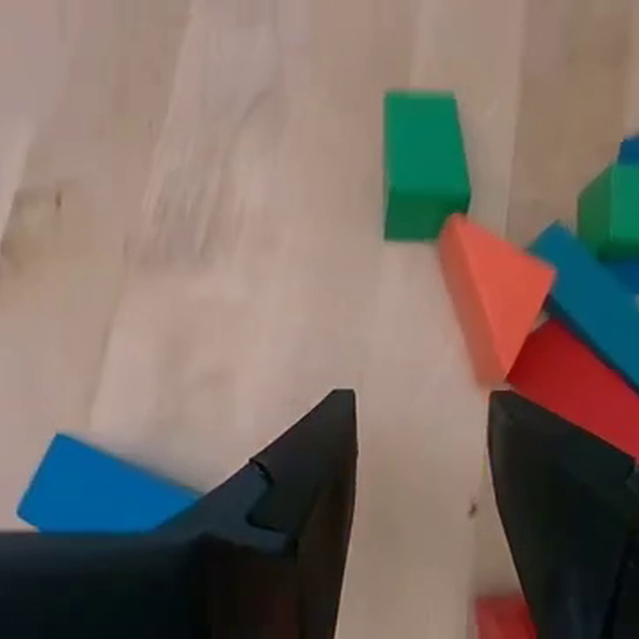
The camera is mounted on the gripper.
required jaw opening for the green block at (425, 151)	3 cm
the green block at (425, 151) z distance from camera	21 cm
